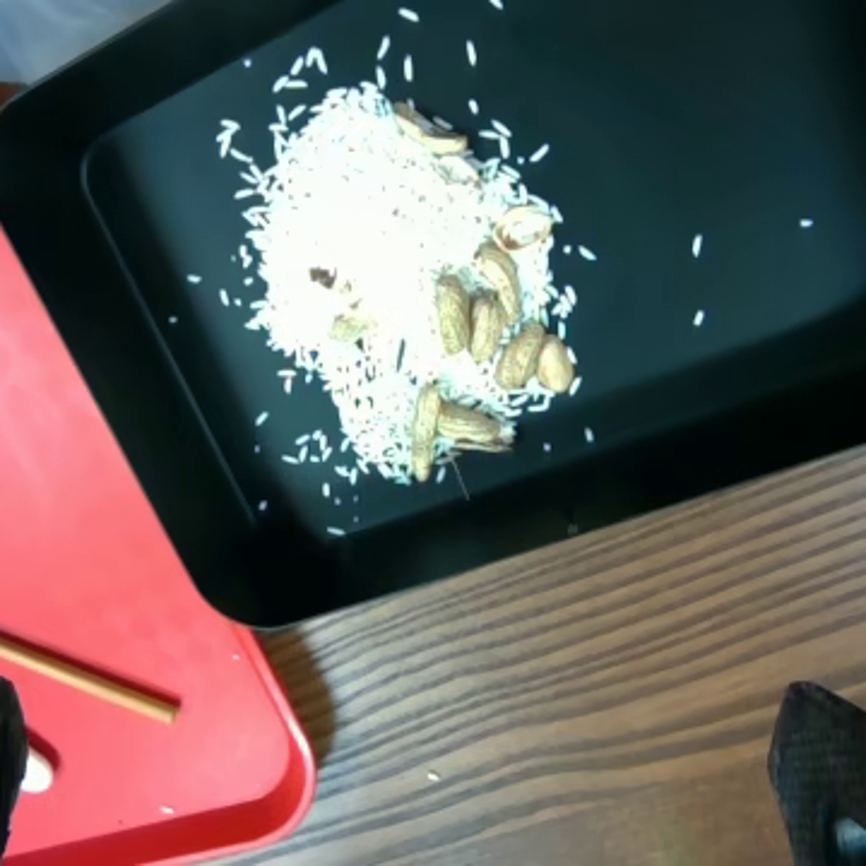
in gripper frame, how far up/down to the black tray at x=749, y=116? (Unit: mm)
Up by 60 mm.

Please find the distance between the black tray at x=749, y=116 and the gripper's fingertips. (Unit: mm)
216 mm.

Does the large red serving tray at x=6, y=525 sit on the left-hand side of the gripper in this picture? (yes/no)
Yes.

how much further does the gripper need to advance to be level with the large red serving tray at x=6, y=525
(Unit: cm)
20.5 cm.

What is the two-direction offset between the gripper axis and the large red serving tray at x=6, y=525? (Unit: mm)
Left by 164 mm, down by 99 mm.

